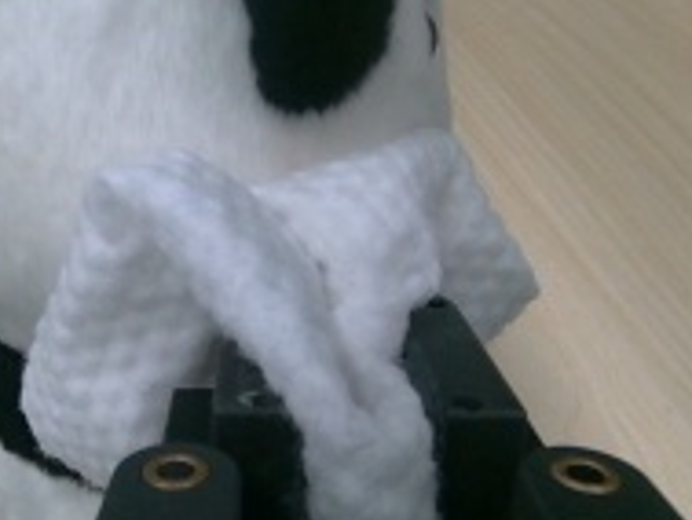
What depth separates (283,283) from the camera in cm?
8.1

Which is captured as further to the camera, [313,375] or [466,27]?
[466,27]

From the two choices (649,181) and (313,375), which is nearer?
(313,375)

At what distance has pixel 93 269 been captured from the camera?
87 mm

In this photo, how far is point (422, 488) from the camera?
0.255 feet

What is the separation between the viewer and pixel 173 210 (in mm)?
82

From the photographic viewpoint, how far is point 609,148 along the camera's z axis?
36.4 cm

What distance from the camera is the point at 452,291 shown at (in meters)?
0.114

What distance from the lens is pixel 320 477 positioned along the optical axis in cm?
7.7

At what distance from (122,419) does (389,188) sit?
0.138ft

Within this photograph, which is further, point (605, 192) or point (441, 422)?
point (605, 192)

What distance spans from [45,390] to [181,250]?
0.088 feet

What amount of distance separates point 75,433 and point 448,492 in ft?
0.149

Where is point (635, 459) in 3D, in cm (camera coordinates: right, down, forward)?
(9.5, 6.7, 27.5)

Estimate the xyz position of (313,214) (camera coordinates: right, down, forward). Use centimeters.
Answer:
(-0.4, -0.5, 9.1)

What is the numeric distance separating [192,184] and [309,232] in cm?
1.4

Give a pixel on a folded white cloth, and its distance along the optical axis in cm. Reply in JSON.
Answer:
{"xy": [283, 287], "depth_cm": 8.1}

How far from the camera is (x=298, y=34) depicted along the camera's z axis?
0.382ft

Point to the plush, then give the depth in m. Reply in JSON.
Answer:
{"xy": [64, 27], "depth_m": 0.112}
